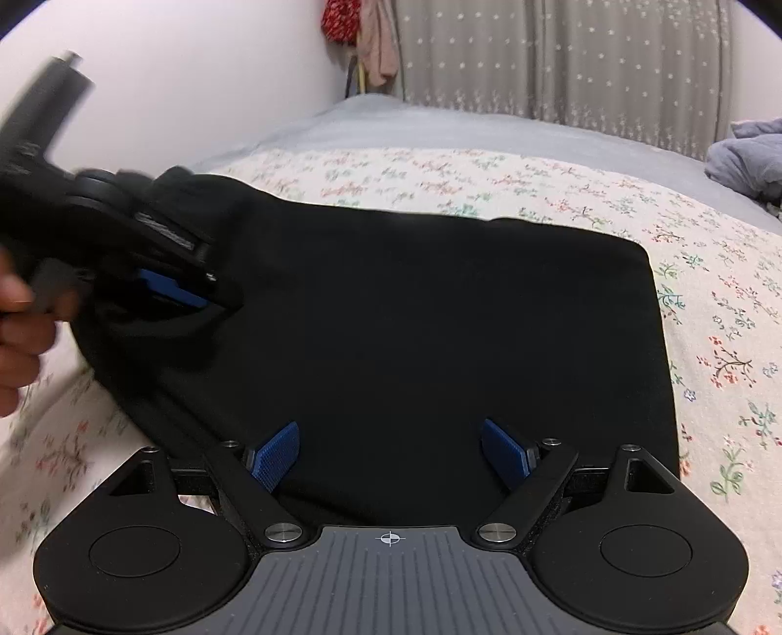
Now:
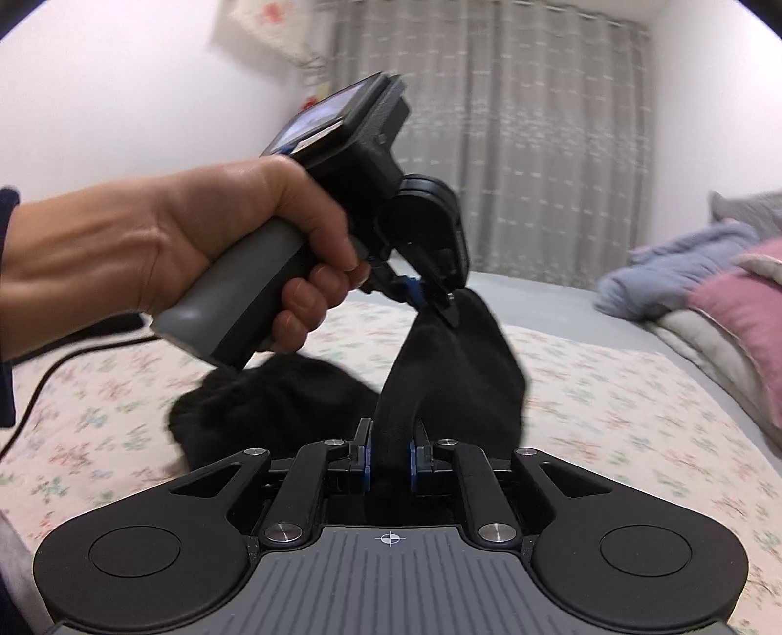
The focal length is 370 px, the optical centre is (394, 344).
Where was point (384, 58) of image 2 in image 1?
out of view
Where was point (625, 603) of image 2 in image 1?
on the gripper
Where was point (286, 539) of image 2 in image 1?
on the gripper
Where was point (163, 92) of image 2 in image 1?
out of view
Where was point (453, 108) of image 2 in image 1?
out of view
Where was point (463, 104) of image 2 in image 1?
out of view
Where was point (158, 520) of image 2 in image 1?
on the gripper
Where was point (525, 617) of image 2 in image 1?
on the gripper
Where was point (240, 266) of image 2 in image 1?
out of view
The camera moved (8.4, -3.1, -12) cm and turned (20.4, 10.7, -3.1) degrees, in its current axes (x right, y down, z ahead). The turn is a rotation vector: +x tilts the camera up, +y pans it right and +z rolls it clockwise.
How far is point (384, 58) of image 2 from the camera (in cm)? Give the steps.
In image 1: out of view, so can't triangulate
Estimated depth ≈ 194.5 cm
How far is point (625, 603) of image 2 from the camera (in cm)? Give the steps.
In image 1: it moves with the camera, so can't triangulate
Estimated depth ≈ 3.6 cm
